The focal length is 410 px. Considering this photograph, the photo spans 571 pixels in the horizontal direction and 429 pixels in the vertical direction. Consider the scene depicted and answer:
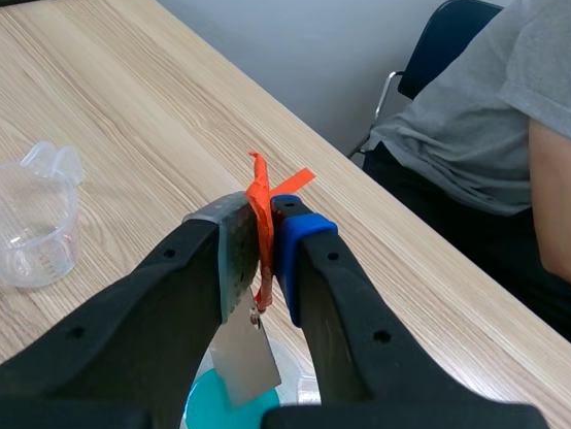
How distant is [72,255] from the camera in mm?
379

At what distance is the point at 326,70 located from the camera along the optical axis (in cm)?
98.7

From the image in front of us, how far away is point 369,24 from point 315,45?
131mm

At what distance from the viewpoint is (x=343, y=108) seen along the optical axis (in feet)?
3.564

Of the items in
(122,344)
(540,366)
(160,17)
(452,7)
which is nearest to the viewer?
(122,344)

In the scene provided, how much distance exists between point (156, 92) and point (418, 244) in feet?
1.354

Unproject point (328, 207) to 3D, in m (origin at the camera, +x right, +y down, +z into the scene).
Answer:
(0.055, -0.009, 0.513)

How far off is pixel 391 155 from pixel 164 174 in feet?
1.596

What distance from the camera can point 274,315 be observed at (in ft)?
1.375

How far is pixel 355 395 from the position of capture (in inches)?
2.48

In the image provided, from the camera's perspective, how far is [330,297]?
0.254ft

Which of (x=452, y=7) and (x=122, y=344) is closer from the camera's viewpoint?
(x=122, y=344)

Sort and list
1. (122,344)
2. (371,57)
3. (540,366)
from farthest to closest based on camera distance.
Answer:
(371,57), (540,366), (122,344)

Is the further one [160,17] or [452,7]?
[452,7]

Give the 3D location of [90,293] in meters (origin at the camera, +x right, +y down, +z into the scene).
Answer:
(-0.187, 0.075, 0.395)

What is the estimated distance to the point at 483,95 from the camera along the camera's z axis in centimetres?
63.6

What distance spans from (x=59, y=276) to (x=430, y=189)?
0.642 m

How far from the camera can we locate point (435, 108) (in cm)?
73.4

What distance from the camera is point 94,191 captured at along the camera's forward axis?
0.459 m

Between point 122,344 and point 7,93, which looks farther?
point 7,93

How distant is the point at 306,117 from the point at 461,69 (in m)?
0.492

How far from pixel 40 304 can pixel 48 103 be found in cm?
27.3

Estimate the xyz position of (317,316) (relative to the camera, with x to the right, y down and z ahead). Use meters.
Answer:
(0.007, 0.022, 0.089)
